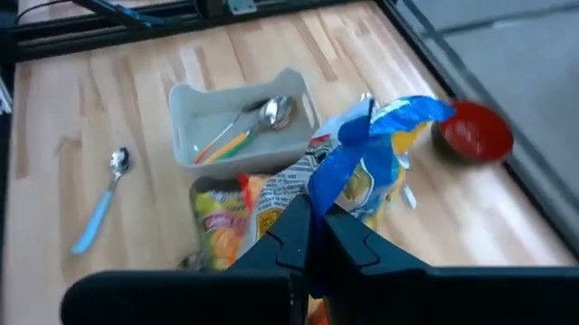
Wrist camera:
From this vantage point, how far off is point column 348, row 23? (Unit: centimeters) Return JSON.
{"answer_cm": 63.0}
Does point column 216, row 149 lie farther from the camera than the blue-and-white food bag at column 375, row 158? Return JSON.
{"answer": true}
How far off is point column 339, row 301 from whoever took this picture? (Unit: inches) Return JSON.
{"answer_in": 2.8}
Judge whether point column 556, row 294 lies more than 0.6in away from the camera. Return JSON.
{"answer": true}
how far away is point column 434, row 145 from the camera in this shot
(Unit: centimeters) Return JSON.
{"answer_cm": 45.5}
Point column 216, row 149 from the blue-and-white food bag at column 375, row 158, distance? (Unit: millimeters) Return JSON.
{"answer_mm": 368}
